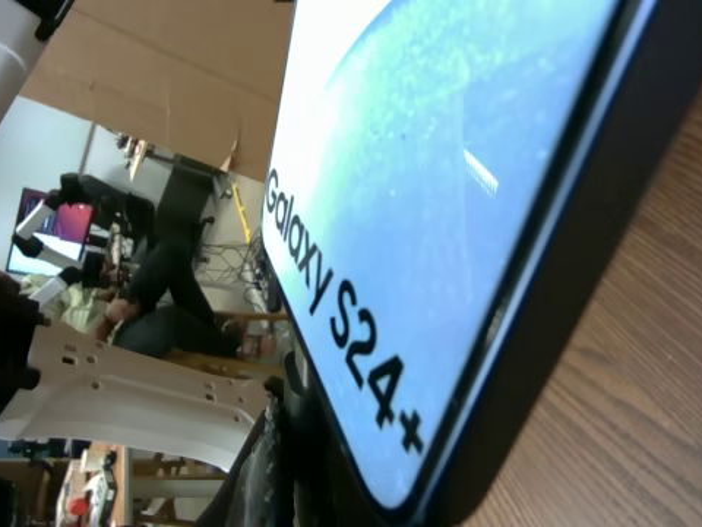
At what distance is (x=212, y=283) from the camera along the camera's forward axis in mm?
3479

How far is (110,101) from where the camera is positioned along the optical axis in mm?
715

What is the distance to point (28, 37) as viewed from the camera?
0.165 metres

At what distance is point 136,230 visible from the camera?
3.493 m

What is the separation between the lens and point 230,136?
83.8 centimetres

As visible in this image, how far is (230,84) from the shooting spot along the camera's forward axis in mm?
794

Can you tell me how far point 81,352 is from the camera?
298 mm

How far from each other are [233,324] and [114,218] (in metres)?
1.445

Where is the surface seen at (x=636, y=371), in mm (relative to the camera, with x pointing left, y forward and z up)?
(-193, 333, -73)

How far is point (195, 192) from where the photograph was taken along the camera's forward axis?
3.805 meters

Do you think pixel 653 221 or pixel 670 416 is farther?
pixel 653 221

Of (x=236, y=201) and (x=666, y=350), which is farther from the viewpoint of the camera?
(x=236, y=201)

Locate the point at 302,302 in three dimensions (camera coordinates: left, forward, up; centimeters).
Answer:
(0.8, 7.6, -0.6)

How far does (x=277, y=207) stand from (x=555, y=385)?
0.346 m

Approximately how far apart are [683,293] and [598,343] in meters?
0.064

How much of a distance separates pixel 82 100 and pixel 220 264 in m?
2.879

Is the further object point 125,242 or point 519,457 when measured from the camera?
point 125,242

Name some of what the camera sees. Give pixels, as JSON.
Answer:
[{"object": "phone screen", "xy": [442, 191]}]
